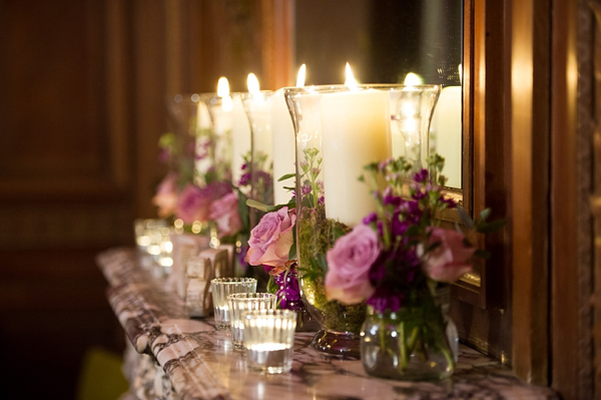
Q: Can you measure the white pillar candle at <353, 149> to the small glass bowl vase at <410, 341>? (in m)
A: ~0.215 m
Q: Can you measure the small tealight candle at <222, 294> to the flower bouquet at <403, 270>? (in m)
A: ~0.341 m
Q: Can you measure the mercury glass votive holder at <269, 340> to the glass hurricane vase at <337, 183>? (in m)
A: ~0.181 m
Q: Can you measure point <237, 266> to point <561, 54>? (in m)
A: ~0.616 m
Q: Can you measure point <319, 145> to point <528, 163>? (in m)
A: ~0.240 m
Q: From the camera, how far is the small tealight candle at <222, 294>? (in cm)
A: ~143.1 cm
